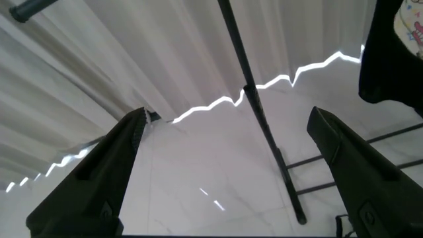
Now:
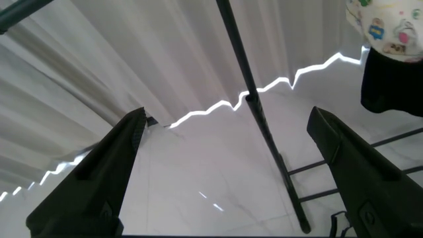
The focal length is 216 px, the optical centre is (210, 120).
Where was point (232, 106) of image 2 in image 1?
[234, 101]
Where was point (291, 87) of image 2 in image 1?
[292, 85]
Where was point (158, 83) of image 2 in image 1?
[161, 78]
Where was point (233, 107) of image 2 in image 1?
[234, 103]
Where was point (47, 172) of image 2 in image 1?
[53, 164]
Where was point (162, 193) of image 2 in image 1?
[164, 185]
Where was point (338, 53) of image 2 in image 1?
[338, 51]
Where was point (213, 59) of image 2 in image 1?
[216, 56]
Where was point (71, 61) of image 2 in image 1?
[79, 55]
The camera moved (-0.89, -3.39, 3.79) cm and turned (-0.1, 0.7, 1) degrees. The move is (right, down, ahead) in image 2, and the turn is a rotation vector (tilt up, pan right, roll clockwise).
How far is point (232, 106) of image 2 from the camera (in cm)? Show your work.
Same point in image 1: (234, 101)
Lens distortion: small
Corrected for the turn = (234, 101) rotated by (0.1, -0.7, -1) degrees = (231, 100)
Parallax in y = 100 − 106 = -6 px, too small to triangulate
Estimated depth ≈ 153.2 cm
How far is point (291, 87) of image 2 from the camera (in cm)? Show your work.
Same point in image 1: (292, 85)
Lens distortion: small
Corrected for the turn = (292, 85) rotated by (0.1, -0.7, -1) degrees = (288, 83)
Parallax in y = 83 − 87 = -4 px, too small to triangulate
Estimated depth ≈ 143.8 cm
